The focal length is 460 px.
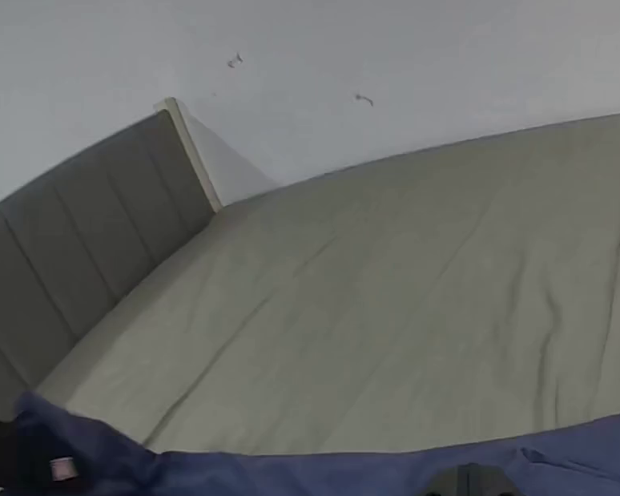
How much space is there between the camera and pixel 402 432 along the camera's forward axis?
361 mm

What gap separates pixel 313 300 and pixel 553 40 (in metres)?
0.81

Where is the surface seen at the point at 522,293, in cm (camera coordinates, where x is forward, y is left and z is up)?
(44.9, -22.7, -4.9)

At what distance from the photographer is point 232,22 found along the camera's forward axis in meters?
1.21

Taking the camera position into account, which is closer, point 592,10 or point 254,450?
point 254,450

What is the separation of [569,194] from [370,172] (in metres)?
0.57

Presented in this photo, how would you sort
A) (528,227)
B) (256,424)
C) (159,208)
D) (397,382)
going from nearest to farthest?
(397,382) < (256,424) < (528,227) < (159,208)

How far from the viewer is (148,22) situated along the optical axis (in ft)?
4.32

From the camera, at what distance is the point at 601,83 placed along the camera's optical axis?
0.88m

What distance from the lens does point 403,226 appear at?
741 mm

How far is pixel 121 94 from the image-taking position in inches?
58.65

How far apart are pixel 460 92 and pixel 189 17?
82.5 cm

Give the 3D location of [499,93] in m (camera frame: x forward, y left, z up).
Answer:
(1.002, -0.438, 0.388)

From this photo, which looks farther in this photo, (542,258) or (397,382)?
(542,258)

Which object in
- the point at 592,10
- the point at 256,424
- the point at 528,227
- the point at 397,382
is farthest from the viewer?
the point at 592,10

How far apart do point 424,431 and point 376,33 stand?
0.99 metres

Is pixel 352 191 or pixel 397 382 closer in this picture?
pixel 397 382

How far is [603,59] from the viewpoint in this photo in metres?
0.85

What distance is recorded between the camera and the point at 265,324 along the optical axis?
64.3cm

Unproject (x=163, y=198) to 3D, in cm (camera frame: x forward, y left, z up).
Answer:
(129.6, 42.6, 14.2)

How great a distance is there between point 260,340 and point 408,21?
32.96 inches

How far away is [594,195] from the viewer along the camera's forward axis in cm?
57.5

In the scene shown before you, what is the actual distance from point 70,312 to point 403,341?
2.779 ft
